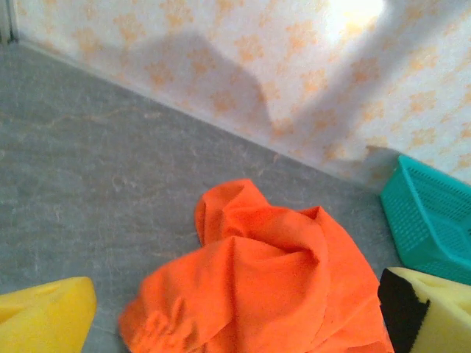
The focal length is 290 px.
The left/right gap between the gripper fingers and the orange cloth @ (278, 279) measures 4 cm right.
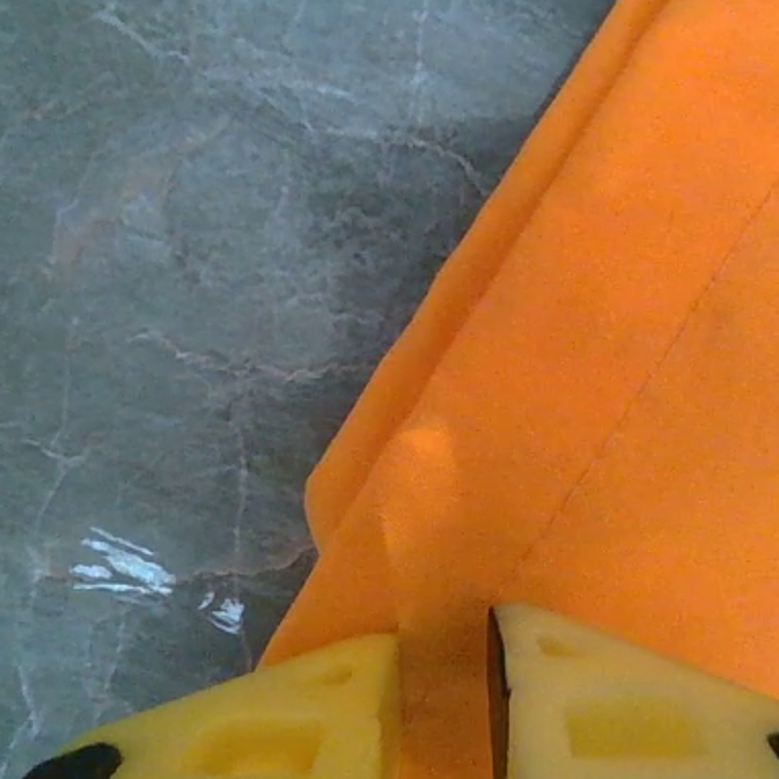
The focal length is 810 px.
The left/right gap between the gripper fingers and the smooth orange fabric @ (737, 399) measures 3 cm right.
